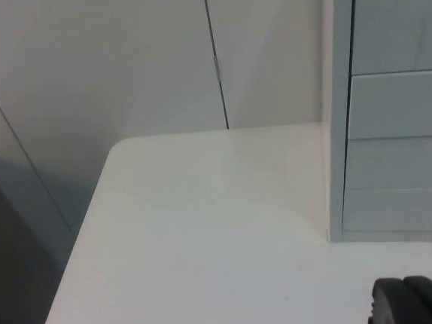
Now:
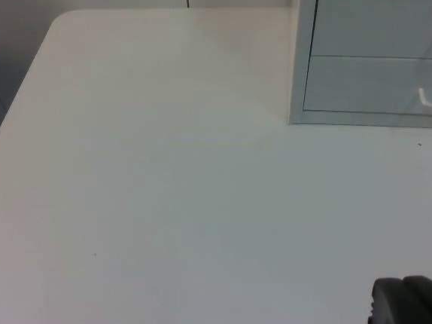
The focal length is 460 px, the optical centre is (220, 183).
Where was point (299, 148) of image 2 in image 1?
[343, 268]
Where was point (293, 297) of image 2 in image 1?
out of view
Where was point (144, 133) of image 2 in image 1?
[197, 259]
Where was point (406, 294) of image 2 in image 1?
on the gripper
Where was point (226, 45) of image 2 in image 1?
[265, 164]
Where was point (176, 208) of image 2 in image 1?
out of view
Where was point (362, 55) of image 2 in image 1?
[393, 187]
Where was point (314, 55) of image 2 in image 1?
[348, 189]
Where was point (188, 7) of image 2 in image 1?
[228, 129]
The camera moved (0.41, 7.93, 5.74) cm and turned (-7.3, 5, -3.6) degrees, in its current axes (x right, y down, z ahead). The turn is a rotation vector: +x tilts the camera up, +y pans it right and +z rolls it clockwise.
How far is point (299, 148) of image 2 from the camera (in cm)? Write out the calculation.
Match in image 1: (343, 268)
Lens distortion: small
Corrected for the turn = (343, 268) rotated by (7.3, -5, 3.6) degrees = (296, 213)
Disparity in y = 213 − 148 = 65 px
Pixels from centre = 213 − 183 = 30 px
Depth = (focal length × move down − pixels from centre × move ahead) ÷ disparity = (460 × 7.93 − 30 × 5.74) ÷ 65 = (3647.8 − 172.2) ÷ 65 = 3475.6 ÷ 65 = 53.5 cm
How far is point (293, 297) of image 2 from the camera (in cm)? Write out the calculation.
Match in image 1: out of view, so can't triangulate
Estimated depth ≈ 42.0 cm
